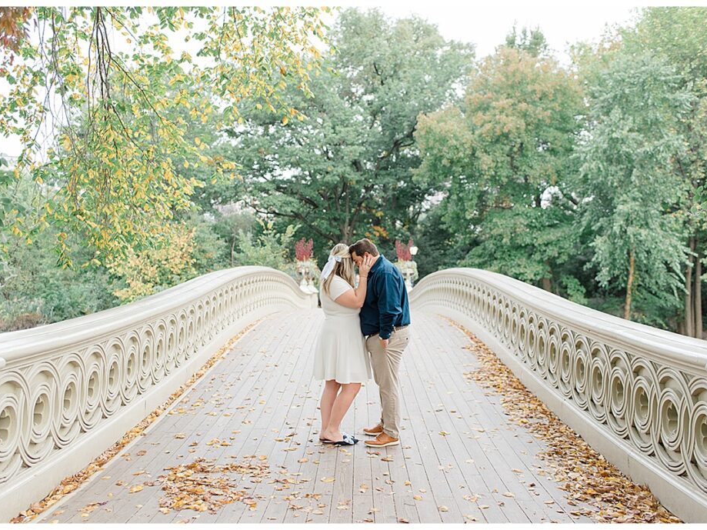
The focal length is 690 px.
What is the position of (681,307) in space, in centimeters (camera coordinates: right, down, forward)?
(1265, 163, 2689)

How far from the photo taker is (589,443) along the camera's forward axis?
563 cm

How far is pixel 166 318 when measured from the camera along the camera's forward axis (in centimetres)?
741

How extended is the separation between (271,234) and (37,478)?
26.0 metres

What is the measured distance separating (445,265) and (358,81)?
10967mm

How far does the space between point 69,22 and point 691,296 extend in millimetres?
25707

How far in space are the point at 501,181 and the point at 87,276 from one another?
1697cm

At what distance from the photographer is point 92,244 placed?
9.05 m

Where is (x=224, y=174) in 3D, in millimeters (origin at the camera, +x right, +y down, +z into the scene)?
(-1751, -1230, 9311)

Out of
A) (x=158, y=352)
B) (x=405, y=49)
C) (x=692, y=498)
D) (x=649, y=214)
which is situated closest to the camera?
(x=692, y=498)

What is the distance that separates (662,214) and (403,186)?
1307 centimetres

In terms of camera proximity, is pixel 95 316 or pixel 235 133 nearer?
pixel 95 316

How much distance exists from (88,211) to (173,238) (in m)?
17.0

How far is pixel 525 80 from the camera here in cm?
2847

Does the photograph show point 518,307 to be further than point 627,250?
No

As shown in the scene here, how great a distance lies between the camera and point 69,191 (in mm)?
8619

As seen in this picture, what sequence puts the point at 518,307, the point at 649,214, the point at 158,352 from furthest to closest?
the point at 649,214, the point at 518,307, the point at 158,352

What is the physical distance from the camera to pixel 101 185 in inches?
341

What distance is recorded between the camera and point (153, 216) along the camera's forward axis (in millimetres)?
9712

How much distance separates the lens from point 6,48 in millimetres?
7702

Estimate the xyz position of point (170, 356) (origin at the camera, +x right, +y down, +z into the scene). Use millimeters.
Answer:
(-2027, 1013, 7598)

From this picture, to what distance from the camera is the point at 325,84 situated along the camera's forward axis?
1274 inches

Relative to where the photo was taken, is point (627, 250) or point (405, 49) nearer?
point (627, 250)
